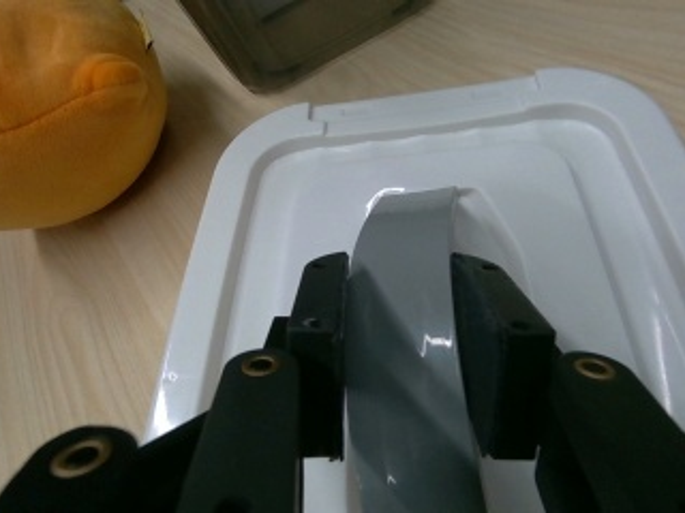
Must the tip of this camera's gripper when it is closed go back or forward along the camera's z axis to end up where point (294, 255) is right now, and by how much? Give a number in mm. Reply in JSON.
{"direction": "forward", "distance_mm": 56}

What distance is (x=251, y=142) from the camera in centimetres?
20.2

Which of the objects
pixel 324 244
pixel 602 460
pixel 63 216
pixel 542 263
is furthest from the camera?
pixel 63 216

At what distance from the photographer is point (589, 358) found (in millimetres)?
67

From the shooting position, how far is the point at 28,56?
18.0 cm

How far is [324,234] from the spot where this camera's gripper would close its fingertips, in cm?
6.0

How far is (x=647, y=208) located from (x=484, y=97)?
73 mm

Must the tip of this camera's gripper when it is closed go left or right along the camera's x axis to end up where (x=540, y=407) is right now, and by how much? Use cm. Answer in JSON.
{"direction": "right", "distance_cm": 1.8}

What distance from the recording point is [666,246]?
13.2 cm

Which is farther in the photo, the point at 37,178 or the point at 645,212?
the point at 37,178

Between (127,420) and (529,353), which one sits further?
(127,420)

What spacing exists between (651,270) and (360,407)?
89 mm

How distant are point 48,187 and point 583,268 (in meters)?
0.205

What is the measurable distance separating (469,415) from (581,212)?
8.9cm

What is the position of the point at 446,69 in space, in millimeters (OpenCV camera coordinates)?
(50, -89, 220)

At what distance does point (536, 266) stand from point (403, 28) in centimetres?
17.2

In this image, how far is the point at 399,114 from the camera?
18.5 centimetres

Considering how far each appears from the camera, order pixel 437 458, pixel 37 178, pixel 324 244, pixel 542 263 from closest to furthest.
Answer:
pixel 437 458
pixel 542 263
pixel 324 244
pixel 37 178

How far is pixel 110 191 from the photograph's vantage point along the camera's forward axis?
0.735 ft

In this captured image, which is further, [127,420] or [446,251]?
[127,420]

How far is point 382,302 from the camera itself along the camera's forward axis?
0.086 meters

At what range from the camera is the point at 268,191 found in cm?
18.6

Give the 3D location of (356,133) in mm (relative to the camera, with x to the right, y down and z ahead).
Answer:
(6, -49, 185)

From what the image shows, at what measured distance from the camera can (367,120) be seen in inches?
7.41

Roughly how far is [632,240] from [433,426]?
8.9 centimetres

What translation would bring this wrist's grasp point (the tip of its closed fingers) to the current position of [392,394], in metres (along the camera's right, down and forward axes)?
(-0.003, 0.017, -0.034)

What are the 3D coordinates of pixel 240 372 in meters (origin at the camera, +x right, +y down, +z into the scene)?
(-0.014, 0.016, 0.064)
